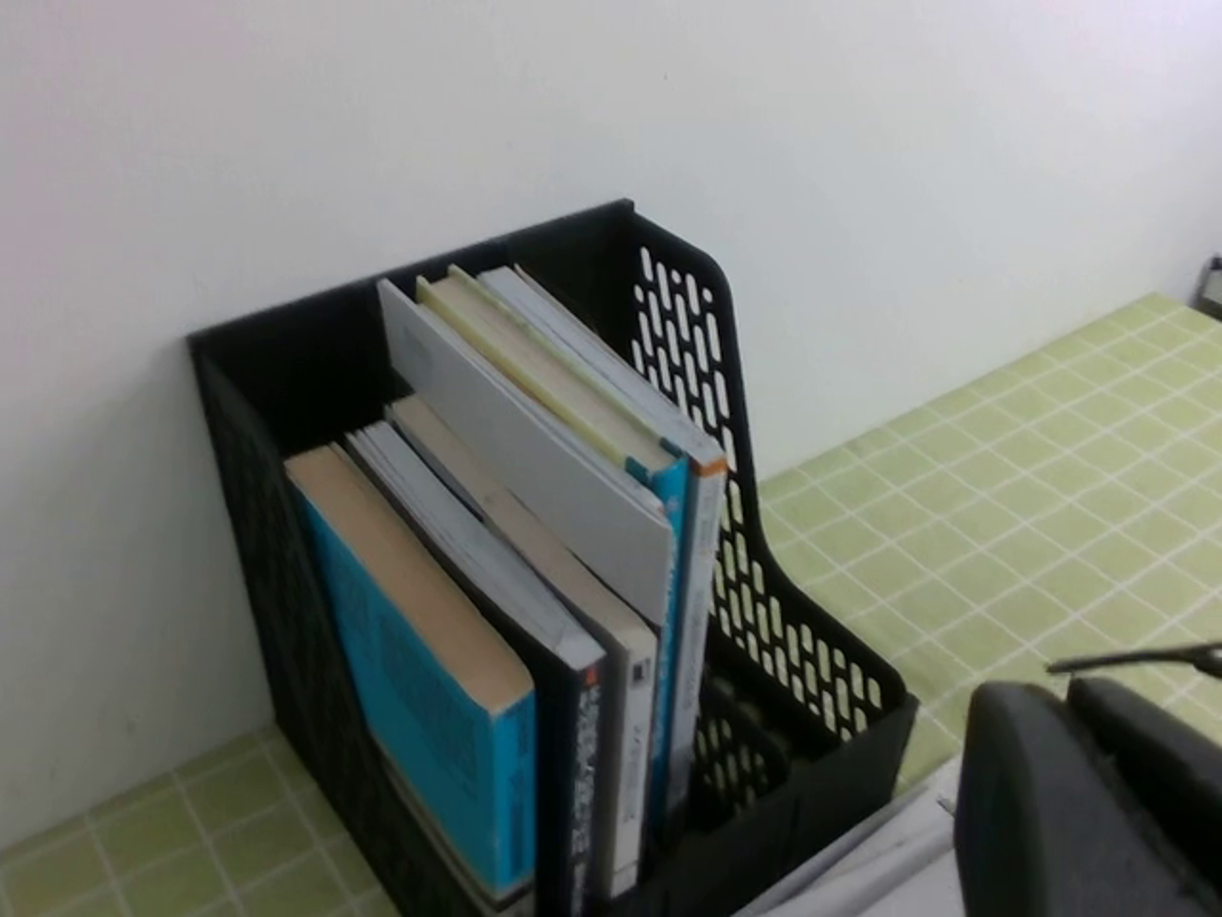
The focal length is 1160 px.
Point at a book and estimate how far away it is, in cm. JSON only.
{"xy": [443, 686], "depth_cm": 41.5}
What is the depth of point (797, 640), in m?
0.65
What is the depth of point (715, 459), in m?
0.46
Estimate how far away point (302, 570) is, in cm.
50.1
